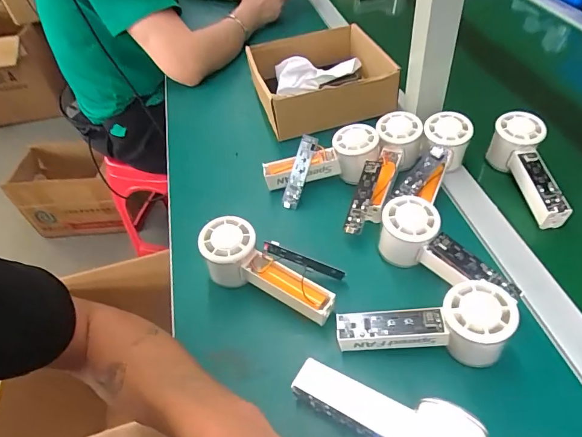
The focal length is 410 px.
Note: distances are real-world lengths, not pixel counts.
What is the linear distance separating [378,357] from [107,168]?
1032 mm

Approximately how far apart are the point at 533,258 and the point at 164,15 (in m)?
0.69

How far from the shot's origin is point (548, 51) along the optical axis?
99.1 centimetres

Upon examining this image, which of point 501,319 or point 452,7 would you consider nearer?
point 501,319

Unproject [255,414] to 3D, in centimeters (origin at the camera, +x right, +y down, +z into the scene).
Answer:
(-2.4, 13.6, 28.4)

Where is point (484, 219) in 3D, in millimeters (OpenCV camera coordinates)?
(222, 1, 463)

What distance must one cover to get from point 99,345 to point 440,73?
488 mm

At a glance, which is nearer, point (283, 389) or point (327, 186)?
point (283, 389)

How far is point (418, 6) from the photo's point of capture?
0.49 m

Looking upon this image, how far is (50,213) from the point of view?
5.245ft

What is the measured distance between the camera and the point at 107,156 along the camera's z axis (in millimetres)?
1146

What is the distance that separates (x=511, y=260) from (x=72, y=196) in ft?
4.89

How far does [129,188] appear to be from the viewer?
1.19m

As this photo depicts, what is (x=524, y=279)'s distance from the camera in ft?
1.34

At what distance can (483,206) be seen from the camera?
47.8cm

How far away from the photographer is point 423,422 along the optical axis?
29.8 centimetres

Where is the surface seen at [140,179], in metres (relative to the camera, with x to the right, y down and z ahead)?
(-0.421, -0.109, 1.166)

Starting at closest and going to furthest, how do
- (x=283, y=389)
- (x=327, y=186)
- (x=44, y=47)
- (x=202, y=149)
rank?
1. (x=283, y=389)
2. (x=327, y=186)
3. (x=202, y=149)
4. (x=44, y=47)

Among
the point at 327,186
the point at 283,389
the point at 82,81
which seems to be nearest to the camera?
the point at 283,389

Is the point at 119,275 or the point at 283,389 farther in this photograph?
the point at 119,275

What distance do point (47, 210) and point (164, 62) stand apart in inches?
43.49

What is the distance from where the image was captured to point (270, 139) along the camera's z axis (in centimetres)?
62.3

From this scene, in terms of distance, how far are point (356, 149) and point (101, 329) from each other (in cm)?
33.2
